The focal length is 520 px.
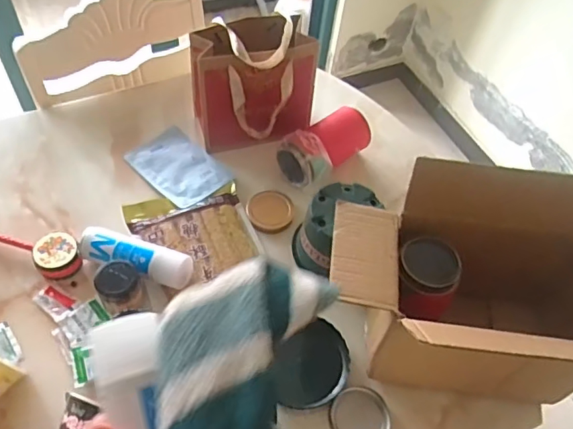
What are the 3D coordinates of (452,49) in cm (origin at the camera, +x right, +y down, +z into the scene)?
(58.6, -58.2, 185.5)

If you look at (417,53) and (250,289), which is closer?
(250,289)

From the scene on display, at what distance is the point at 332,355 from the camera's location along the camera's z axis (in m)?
0.717

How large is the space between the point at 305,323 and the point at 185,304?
0.088 m

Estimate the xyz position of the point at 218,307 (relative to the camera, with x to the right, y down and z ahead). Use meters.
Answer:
(-0.046, 0.063, 0.350)

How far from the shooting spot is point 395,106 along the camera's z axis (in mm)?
2142

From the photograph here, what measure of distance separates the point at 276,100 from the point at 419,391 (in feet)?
1.636

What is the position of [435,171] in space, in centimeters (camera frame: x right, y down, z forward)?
(17.6, -5.1, 61.9)

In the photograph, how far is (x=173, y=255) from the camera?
0.727m

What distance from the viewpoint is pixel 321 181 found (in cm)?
86.3

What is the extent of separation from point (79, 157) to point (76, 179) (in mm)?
47

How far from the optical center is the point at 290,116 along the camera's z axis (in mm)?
876

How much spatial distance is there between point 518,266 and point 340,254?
0.300 meters

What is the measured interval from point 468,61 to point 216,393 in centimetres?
175.4

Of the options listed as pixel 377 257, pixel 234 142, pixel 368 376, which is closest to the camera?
pixel 377 257

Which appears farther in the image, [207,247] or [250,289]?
[207,247]

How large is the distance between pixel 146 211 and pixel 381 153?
427 millimetres

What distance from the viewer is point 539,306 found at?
0.726 metres

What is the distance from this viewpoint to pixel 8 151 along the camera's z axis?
0.893 metres

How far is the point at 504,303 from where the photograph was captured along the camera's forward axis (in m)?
0.772

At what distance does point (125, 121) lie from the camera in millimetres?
958

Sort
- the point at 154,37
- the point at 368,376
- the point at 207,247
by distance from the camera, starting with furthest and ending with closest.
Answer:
the point at 154,37 → the point at 207,247 → the point at 368,376

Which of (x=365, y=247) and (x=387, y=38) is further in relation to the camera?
(x=387, y=38)
